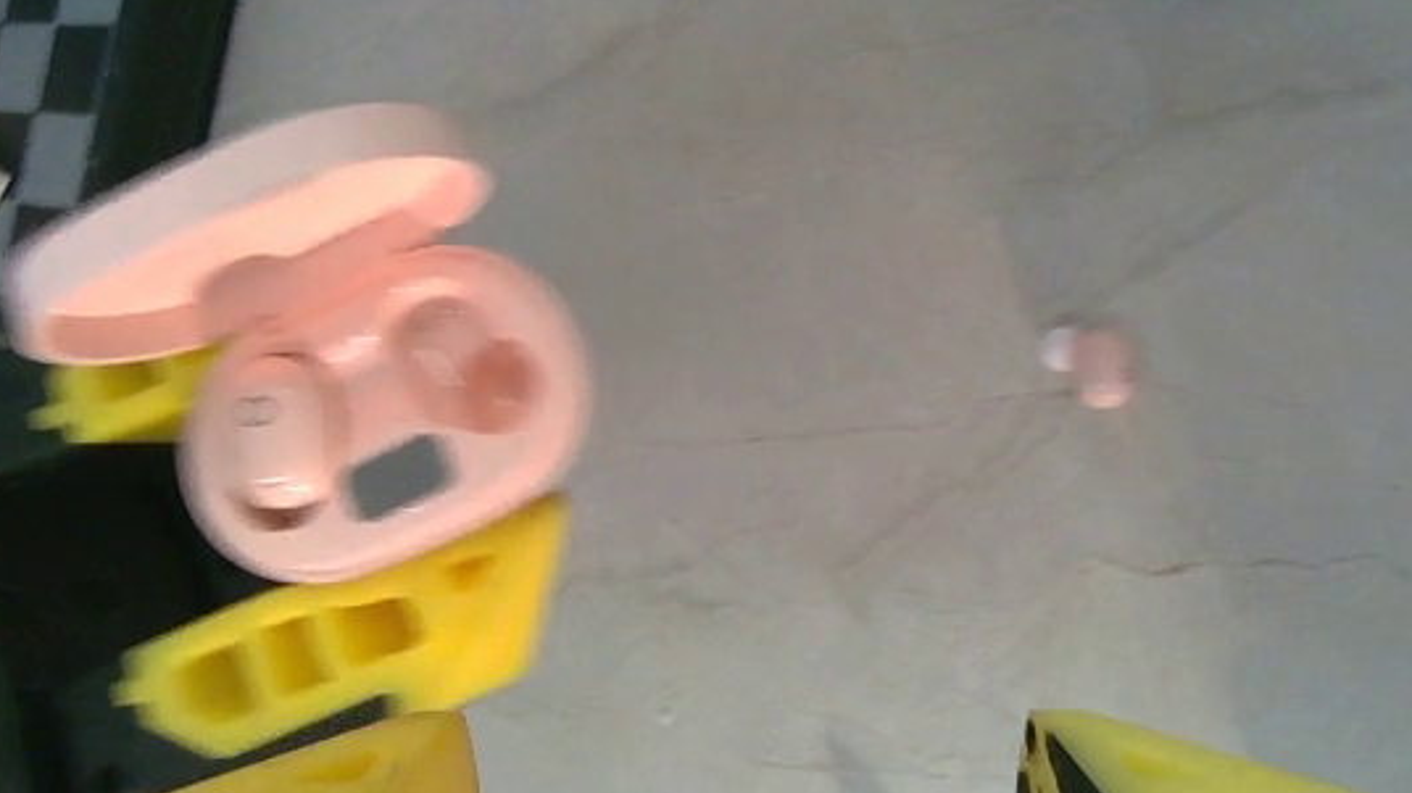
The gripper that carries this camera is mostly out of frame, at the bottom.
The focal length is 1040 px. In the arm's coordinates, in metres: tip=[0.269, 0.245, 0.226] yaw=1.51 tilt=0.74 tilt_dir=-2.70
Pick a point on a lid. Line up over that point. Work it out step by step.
Lid: pixel (222, 238)
Where the gripper would land: (1054, 625)
Error right in the picture: about -0.068 m
Error up in the picture: about 0.057 m
Picture right, in the arm's axes = (cos(yaw), sin(yaw)) = (cos(1.51), sin(1.51)) = (0.061, 0.998)
Picture up, in the arm's axes = (-sin(yaw), cos(yaw)) = (-0.998, 0.061)
Move = error right * picture right + error up * picture up = -0.068 * (0.061, 0.998) + 0.057 * (-0.998, 0.061) = (-0.061, -0.064) m
Target = tip + move = (0.269, 0.245) + (-0.061, -0.064) = (0.208, 0.181) m
Distance to move = sqrt((-0.061)^2 + (-0.064)^2) = 0.088 m
Already lined up (within 0.02 m)? 0.088 >= 0.02, so no
